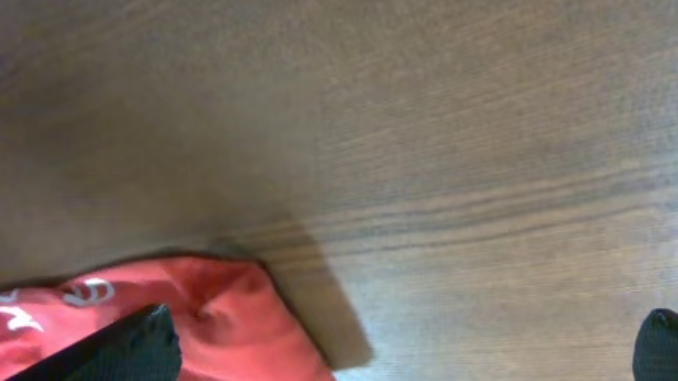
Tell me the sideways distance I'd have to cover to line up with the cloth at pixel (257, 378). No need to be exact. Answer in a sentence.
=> Taken left-right from the claw, the cloth is located 4 in to the left.
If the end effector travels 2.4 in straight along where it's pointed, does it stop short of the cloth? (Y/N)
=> Y
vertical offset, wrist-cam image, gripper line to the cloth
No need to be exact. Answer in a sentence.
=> The up/down move of the end effector in its own frame that lines it up with the cloth is 7 in down.
